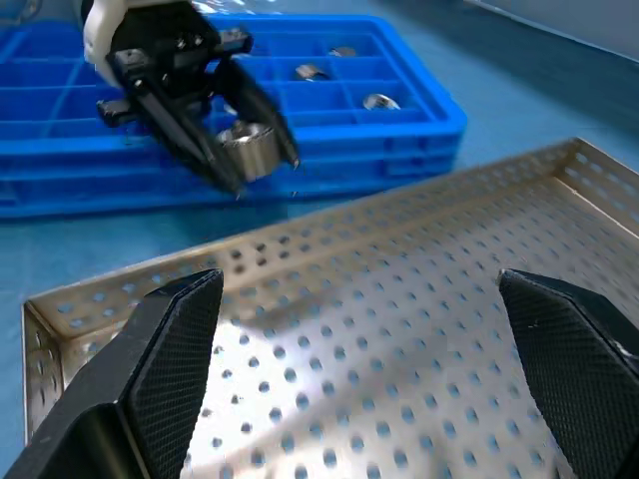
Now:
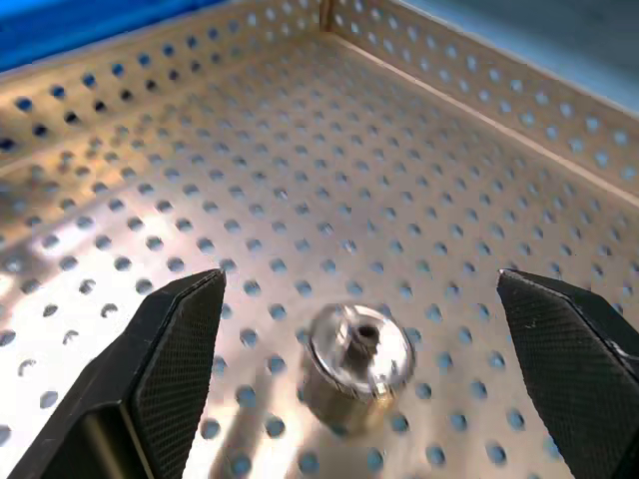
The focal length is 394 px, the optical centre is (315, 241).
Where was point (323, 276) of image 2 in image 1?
hidden
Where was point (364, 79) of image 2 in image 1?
[575, 217]
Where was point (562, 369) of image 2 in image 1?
on the gripper
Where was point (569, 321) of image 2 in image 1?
on the gripper
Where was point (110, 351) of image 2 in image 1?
on the gripper
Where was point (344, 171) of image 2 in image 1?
hidden
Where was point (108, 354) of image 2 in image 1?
on the gripper
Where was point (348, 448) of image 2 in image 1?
out of view
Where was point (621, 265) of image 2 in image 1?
out of view
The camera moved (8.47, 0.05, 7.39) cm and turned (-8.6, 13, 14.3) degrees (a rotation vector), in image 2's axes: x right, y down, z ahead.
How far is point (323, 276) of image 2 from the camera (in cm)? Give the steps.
In image 1: hidden, so can't triangulate
Depth ≈ 17.2 cm
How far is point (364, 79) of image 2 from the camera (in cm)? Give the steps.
In image 1: (575, 217)
Lens distortion: small
With the camera's turn undone = (575, 217) rotated by (8.6, -13, -14.3) degrees = (449, 114)
Shift in x = 449 − 364 = 85 px
Pixels from centre = 449 − 315 = 134 px
Depth = (focal length × move right − pixels from centre × move ahead) ÷ shift = (394 × 8.47 − 134 × 7.39) ÷ 85 = (3337.18 − 990.26) ÷ 85 = 2346.92 ÷ 85 = 27.6 cm
